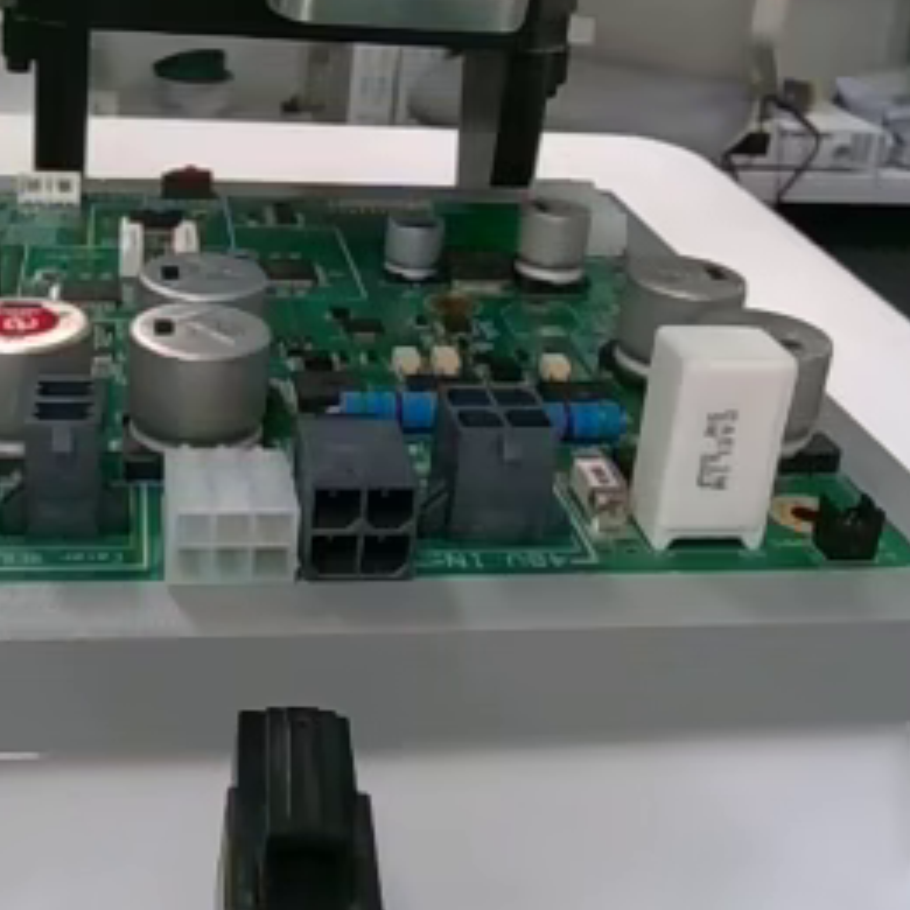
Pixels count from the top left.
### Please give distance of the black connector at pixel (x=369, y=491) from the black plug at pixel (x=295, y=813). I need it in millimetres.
44

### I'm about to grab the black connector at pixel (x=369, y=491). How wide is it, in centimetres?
1.3

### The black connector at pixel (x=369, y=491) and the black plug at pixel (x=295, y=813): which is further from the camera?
black connector

